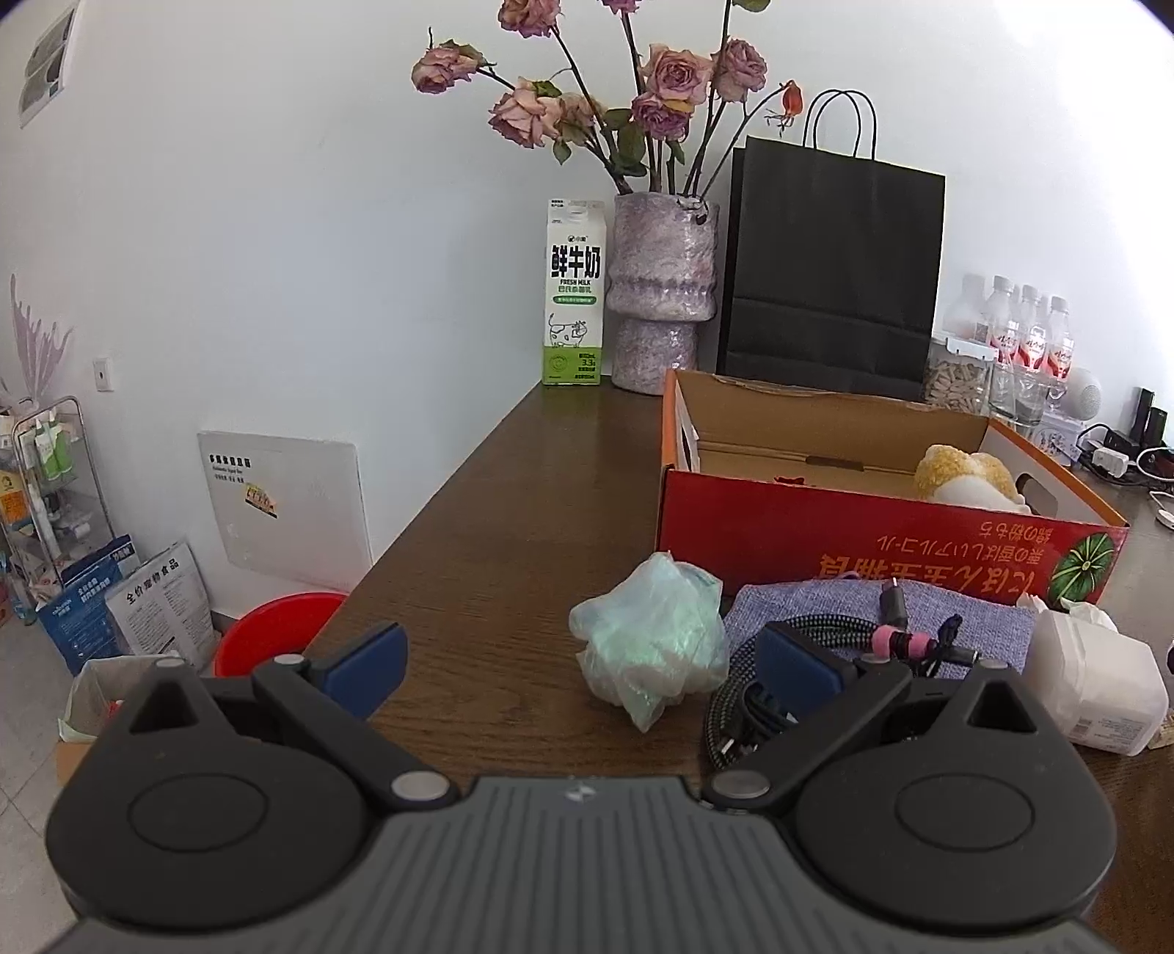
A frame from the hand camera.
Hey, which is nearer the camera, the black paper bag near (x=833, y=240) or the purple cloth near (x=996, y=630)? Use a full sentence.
Of the black paper bag near (x=833, y=240) and the purple cloth near (x=996, y=630), nearest the camera position is the purple cloth.

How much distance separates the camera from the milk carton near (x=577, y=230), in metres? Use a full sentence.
Seen from the camera, the milk carton near (x=577, y=230) lies at a depth of 0.599 metres.

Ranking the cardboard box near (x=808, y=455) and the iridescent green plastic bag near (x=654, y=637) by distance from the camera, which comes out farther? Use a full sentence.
Of the pair the cardboard box near (x=808, y=455) and the iridescent green plastic bag near (x=654, y=637), the one farther out is the cardboard box.

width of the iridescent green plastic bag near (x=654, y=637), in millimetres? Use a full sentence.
In reality, the iridescent green plastic bag near (x=654, y=637) is 60 millimetres wide.

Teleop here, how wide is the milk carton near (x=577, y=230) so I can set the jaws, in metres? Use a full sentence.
The true width of the milk carton near (x=577, y=230) is 0.069 metres.

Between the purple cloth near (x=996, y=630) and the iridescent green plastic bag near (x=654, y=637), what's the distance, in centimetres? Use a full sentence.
In the real scene, the purple cloth near (x=996, y=630) and the iridescent green plastic bag near (x=654, y=637) are separated by 15.9 centimetres, point to point.

